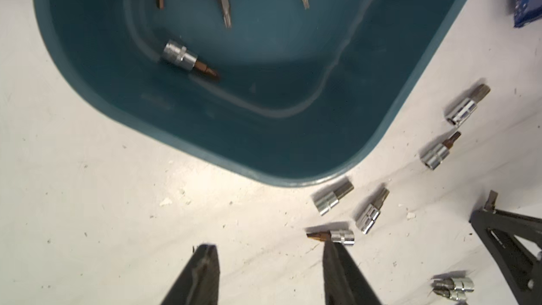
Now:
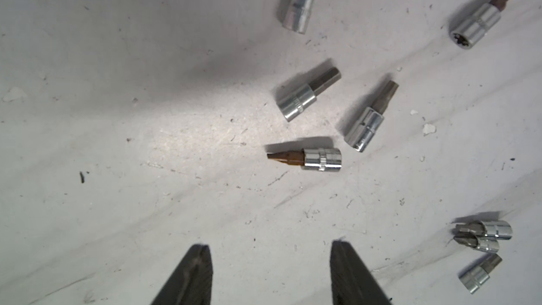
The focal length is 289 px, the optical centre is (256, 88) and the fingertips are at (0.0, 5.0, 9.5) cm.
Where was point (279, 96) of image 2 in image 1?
[315, 199]
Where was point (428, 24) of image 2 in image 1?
[406, 154]
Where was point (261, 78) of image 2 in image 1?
[304, 188]
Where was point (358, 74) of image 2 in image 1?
[364, 184]
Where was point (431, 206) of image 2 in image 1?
[416, 267]
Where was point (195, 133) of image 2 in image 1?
[263, 221]
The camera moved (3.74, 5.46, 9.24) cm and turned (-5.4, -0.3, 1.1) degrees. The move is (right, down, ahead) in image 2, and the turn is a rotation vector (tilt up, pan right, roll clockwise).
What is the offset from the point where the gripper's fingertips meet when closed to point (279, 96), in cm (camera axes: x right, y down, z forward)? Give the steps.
In image 1: (315, 199)
Lens distortion: small, but non-square pixels can throw off triangulation
Estimated depth ≈ 14.1 cm
Right of the camera = (x − centre x) × depth / focal length = (279 − 256) × 14.1 / 289 = 1.1 cm
Down from the camera = (y − centre y) × depth / focal length = (96 − 88) × 14.1 / 289 = 0.4 cm
Offset = (right, down, depth) − fingertips = (1.1, 0.4, 14.1) − (0.0, 5.0, 9.5) = (1.1, -4.6, 4.6) cm
Between the fingers? no
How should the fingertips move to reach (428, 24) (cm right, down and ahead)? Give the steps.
In image 1: (406, 154)
Lens distortion: small, but non-square pixels can throw off triangulation
Estimated depth ≈ 14.1 cm
Right of the camera ≈ 8.3 cm
Down from the camera ≈ -2.9 cm
Offset = (right, down, depth) − fingertips = (8.3, -2.9, 14.1) − (0.0, 5.0, 9.5) = (8.3, -7.9, 4.6) cm
Between the fingers? no
